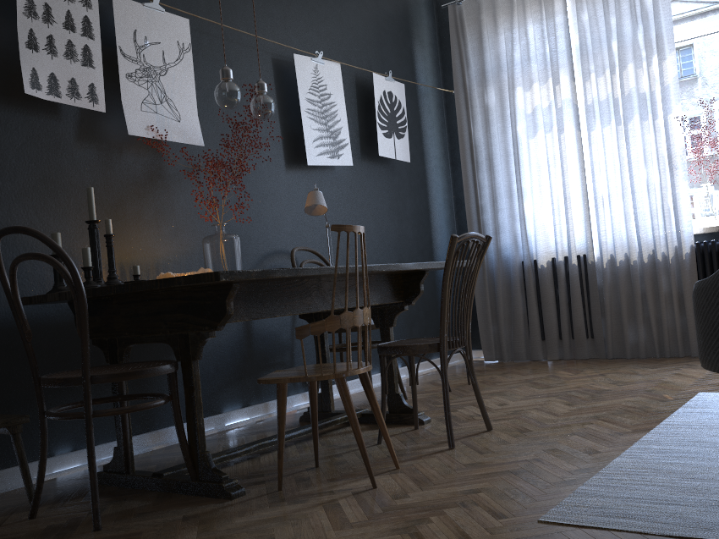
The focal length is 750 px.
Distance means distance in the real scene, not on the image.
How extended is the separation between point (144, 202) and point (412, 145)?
260 centimetres

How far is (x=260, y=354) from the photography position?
161 inches

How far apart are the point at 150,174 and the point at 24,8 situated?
89 cm

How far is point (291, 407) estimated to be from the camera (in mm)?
4193

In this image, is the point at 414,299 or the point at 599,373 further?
the point at 599,373

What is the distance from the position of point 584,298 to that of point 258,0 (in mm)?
2965

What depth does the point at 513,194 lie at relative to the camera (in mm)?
5619

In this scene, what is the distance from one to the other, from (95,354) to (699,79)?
4334mm

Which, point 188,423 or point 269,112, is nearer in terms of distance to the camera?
point 188,423

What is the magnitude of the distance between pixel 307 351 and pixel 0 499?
2004 mm

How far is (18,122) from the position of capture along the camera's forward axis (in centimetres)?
305

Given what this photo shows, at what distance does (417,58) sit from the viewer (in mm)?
5816

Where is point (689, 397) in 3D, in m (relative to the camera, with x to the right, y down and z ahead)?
(1.52, 0.59, 3.45)

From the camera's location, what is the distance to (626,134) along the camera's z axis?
506cm

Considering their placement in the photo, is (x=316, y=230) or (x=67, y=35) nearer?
(x=67, y=35)

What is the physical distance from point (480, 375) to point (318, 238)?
4.72ft

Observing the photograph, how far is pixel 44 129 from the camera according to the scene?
3145mm

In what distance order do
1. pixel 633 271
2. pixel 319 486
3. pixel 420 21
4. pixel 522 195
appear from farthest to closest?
pixel 420 21 > pixel 522 195 > pixel 633 271 > pixel 319 486

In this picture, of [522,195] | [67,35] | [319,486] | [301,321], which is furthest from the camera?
[522,195]

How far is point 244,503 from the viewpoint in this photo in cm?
234

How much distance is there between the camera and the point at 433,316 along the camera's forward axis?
5.64m

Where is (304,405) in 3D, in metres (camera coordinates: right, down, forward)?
(-0.32, 0.78, 4.27)

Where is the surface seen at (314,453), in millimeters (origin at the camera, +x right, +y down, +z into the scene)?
(-166, 675, 2737)
